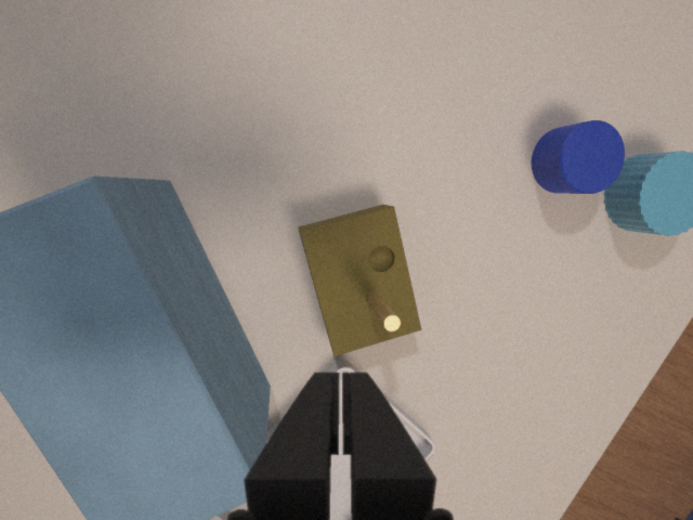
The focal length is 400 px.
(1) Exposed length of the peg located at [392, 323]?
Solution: Approx. 4 centimeters
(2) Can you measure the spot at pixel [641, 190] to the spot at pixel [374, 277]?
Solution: Approx. 16 centimeters
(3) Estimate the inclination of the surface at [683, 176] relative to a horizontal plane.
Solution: Approx. 0°
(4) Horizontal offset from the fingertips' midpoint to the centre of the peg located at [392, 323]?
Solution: Approx. 3 centimeters
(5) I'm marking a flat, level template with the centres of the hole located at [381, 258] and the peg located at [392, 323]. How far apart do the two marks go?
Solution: Approx. 2 centimeters
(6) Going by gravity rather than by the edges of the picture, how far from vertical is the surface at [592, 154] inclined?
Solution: Approx. 90°
